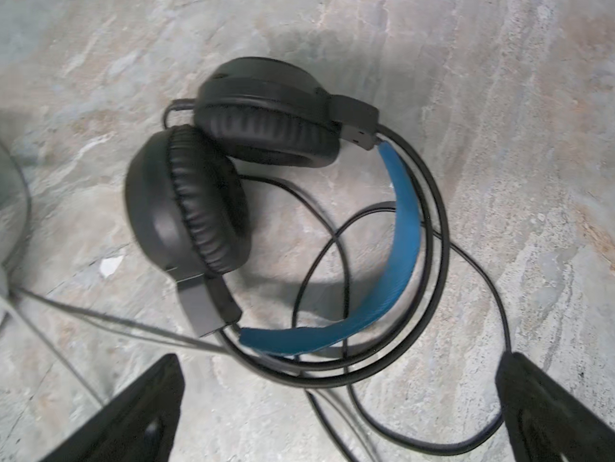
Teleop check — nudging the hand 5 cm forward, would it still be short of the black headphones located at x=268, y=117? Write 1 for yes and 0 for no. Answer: 1
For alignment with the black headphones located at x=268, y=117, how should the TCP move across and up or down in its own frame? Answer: left by 4.1 cm, up by 3.6 cm
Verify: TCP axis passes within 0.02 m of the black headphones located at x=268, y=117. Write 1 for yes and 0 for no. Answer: 0
